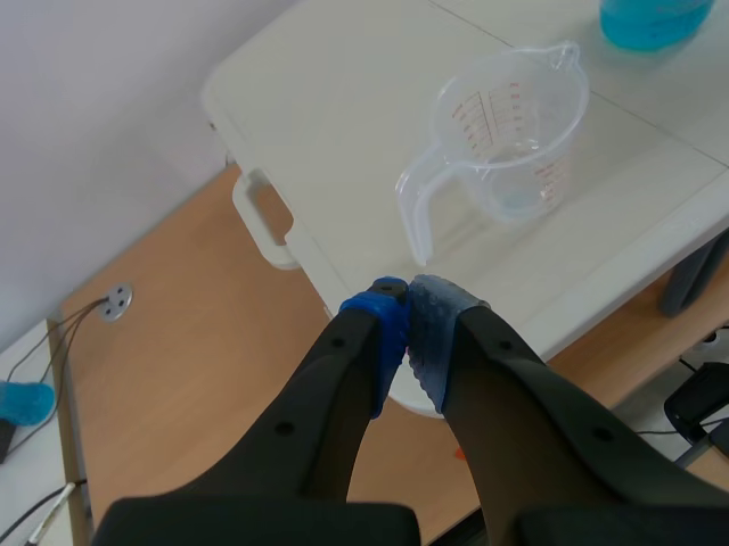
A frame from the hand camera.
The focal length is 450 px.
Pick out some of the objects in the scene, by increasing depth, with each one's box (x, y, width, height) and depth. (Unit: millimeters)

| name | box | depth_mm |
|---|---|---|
| clear plastic measuring cup | [396, 42, 193, 223] | 332 |
| white marker | [26, 482, 50, 64] | 614 |
| blue cylindrical object | [0, 381, 55, 46] | 687 |

